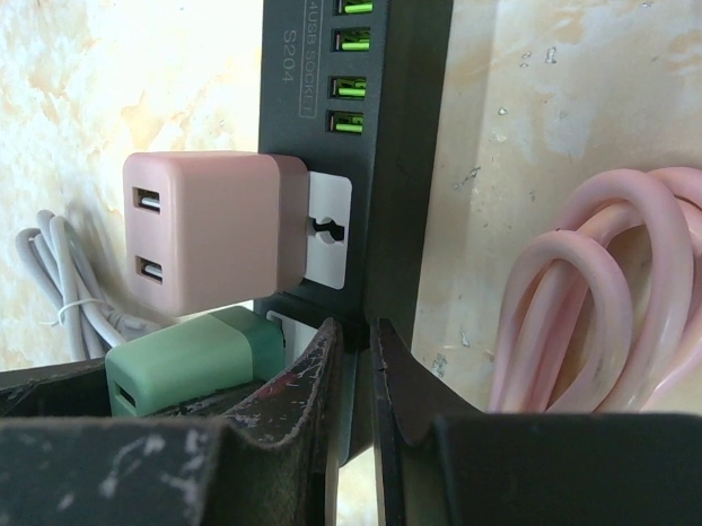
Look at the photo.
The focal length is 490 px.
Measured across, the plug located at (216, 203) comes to 48 millimeters.
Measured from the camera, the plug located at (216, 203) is 121 millimeters away.
